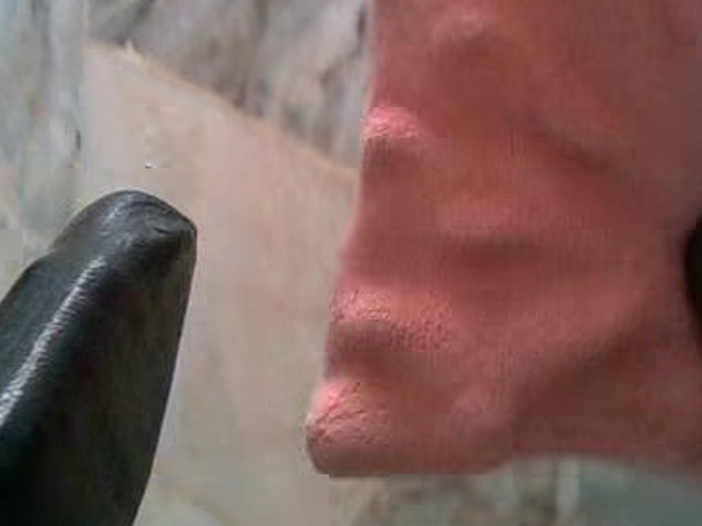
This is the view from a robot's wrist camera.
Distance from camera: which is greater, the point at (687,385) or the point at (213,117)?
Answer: The point at (213,117) sits farther back.
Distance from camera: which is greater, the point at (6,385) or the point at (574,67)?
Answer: The point at (574,67) sits farther back.
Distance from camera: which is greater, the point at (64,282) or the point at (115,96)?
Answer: The point at (115,96) sits farther back.
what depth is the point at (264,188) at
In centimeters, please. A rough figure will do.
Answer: Approximately 53 cm.
